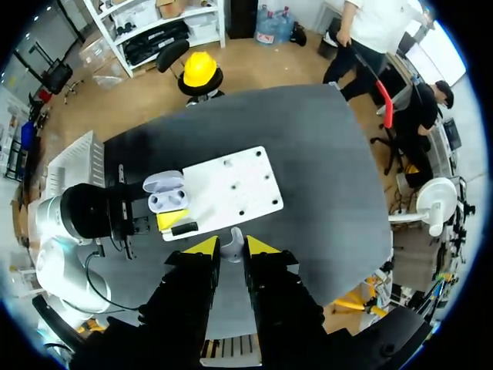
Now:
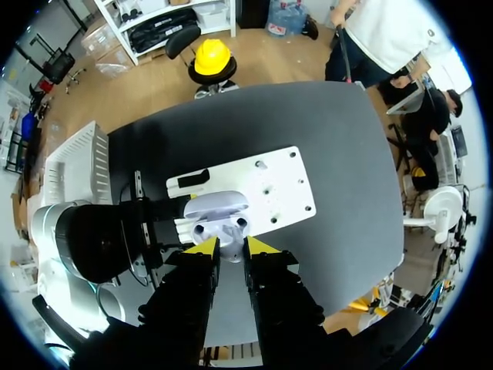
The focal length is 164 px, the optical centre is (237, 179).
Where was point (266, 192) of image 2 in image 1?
[234, 187]
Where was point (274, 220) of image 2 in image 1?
[242, 213]
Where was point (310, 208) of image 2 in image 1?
[276, 202]
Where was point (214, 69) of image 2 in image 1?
[201, 81]
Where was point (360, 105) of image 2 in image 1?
[333, 105]
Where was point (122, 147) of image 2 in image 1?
[116, 153]
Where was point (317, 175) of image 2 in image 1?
[284, 171]
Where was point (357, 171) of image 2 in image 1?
[327, 167]
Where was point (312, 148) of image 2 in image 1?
[281, 146]
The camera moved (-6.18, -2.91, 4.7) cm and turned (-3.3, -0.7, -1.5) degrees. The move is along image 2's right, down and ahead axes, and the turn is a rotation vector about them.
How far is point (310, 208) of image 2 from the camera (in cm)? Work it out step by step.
In image 1: (276, 202)
Lens distortion: too large to triangulate
Estimated depth ≈ 32.4 cm
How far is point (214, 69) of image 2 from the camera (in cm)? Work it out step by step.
In image 1: (201, 81)
Lens distortion: too large to triangulate
Estimated depth ≈ 80.7 cm
